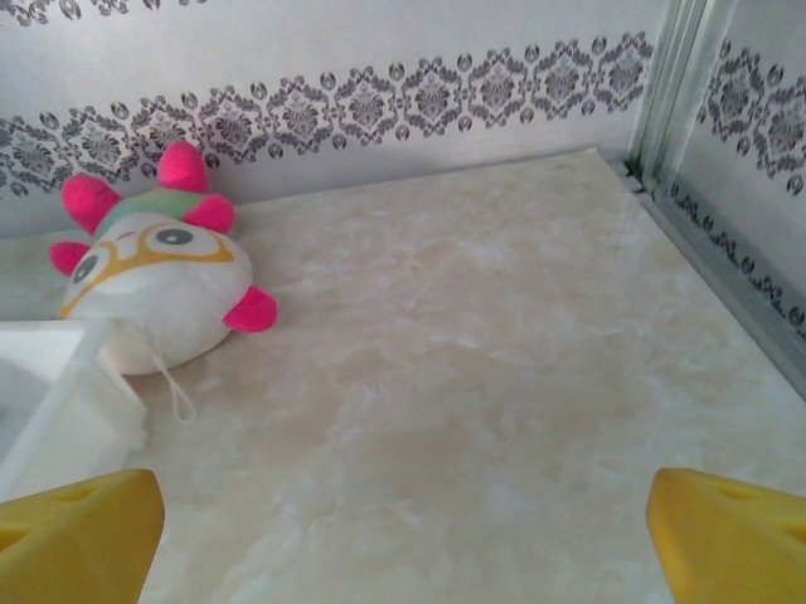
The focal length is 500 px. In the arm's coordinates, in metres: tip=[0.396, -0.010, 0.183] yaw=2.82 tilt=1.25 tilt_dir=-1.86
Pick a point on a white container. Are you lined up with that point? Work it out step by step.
White container: pixel (71, 415)
Spot straight below the gripper: below the image
Offset right in the image: about -0.177 m
Offset up in the image: about 0.096 m
Image right, in the arm's axes = (cos(yaw), sin(yaw)) = (cos(2.82), sin(2.82)) = (-0.949, 0.316)
Image up, in the arm's axes = (-sin(yaw), cos(yaw)) = (-0.316, -0.949)
Move = offset right * image right + offset up * image up = -0.177 * (-0.949, 0.316) + 0.096 * (-0.316, -0.949) = (0.138, -0.147) m
Goal = tip + move = (0.396, -0.010) + (0.138, -0.147) = (0.534, -0.157) m
Distance to move = sqrt(0.138^2 + (-0.147)^2) = 0.202 m
Lined up (within 0.02 m)? 0.202 >= 0.02, so no
